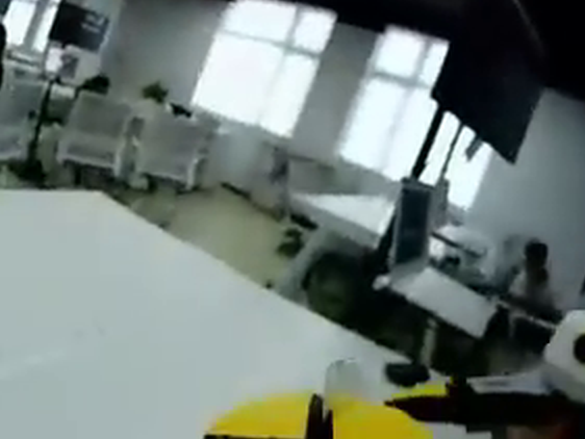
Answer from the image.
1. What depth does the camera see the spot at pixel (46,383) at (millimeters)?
approximately 448 millimeters
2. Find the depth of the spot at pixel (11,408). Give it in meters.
approximately 0.381 meters
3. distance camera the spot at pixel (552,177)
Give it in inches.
approximately 149.3 inches
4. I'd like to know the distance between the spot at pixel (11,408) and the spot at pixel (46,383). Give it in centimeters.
approximately 6.9 centimeters
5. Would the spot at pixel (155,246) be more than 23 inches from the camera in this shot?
yes
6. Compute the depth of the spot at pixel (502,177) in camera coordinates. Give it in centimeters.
approximately 398.6 centimeters
